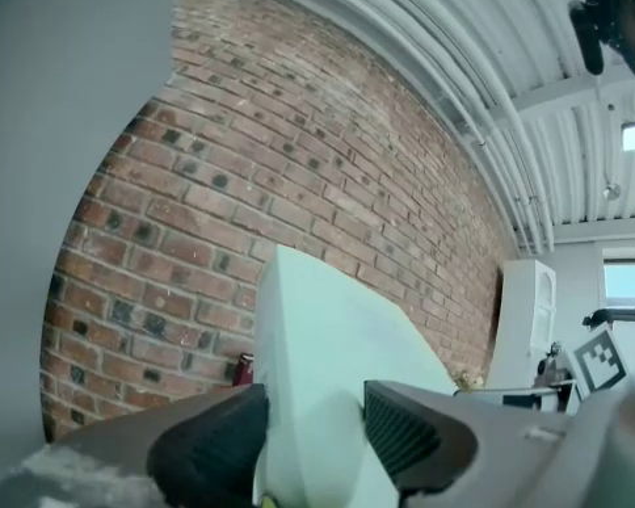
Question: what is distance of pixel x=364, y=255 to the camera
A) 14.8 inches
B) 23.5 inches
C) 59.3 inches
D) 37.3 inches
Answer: B

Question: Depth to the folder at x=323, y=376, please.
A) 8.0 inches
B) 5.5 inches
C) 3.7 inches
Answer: C

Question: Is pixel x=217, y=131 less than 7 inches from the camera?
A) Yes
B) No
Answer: B

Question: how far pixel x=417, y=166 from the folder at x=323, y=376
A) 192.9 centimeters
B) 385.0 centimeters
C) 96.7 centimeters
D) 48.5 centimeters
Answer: C

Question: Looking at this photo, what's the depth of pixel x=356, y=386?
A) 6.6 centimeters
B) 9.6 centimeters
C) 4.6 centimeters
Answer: B

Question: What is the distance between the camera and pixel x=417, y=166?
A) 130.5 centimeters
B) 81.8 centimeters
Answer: B

